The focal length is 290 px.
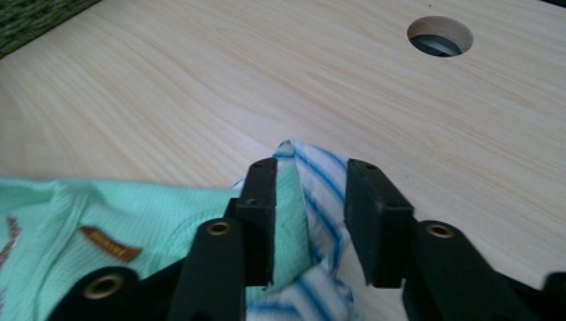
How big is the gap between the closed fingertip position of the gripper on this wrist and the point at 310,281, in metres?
0.047

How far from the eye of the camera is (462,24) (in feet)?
0.770

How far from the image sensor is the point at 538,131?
182 mm

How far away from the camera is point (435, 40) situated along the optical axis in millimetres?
243

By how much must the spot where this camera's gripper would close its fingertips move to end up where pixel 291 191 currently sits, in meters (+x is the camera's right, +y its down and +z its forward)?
(-0.004, 0.011, 0.048)

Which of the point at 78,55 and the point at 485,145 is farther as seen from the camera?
the point at 78,55

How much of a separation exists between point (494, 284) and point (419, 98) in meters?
0.174

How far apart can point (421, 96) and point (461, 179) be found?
0.212 ft

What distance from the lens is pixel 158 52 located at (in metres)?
0.247

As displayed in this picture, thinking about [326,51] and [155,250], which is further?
[326,51]

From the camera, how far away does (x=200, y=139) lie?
20.0cm

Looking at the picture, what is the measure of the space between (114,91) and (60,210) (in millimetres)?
103

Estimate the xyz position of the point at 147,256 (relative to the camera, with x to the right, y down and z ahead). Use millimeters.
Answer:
(-74, 53, 159)

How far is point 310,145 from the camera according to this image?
0.571 ft

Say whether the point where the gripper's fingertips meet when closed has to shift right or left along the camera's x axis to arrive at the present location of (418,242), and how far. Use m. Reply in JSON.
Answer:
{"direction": "right", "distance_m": 0.021}

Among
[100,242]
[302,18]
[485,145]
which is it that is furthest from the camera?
[302,18]

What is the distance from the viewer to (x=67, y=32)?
272 mm

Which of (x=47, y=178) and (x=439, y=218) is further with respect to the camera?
(x=47, y=178)

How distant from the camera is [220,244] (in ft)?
0.204

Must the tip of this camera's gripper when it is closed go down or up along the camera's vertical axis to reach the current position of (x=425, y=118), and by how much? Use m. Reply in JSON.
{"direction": "up", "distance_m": 0.035}

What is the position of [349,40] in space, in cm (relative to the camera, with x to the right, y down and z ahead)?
(5.4, -9.7, 23.5)

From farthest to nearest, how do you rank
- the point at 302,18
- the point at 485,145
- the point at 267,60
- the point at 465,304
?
the point at 302,18 > the point at 267,60 > the point at 485,145 > the point at 465,304

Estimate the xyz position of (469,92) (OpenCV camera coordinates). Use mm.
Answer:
(130, -47, 201)

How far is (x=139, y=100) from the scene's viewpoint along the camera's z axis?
8.72 inches

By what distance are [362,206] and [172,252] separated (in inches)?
4.72

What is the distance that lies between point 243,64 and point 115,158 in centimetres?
11.7

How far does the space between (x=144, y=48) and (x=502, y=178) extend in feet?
0.929
